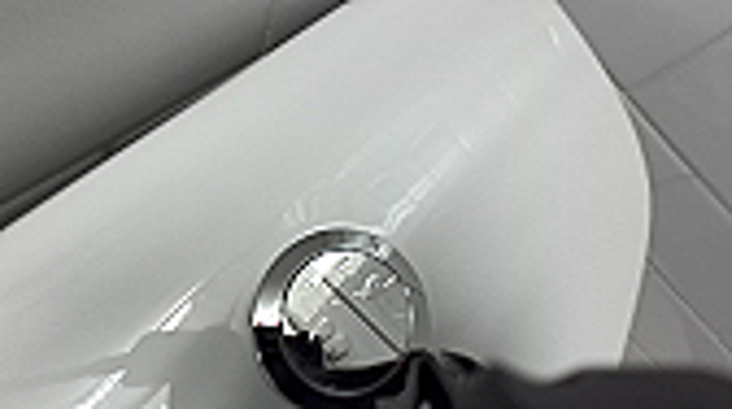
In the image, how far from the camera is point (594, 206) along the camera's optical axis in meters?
0.194

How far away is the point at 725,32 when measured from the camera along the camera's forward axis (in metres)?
0.233

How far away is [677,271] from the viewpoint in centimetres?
34.5

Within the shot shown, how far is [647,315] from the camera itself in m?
0.396

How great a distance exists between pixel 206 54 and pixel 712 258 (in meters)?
0.398

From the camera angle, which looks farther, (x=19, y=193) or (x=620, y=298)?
(x=620, y=298)

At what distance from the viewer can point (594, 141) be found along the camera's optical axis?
0.712 feet

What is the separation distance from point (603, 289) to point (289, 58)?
0.172 m

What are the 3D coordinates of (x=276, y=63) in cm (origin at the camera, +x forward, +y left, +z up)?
(15.6, 3.4, 6.1)

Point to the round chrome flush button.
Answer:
(342,311)

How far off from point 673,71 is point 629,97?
31 millimetres

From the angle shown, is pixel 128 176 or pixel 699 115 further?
pixel 699 115

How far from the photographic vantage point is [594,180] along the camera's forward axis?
202 mm

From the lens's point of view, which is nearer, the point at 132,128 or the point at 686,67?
the point at 132,128

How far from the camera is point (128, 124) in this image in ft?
0.501

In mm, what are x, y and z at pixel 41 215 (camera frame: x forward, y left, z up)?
(114, 94, 0)

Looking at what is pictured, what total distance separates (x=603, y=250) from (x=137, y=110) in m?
0.213

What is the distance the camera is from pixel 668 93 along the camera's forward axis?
270mm
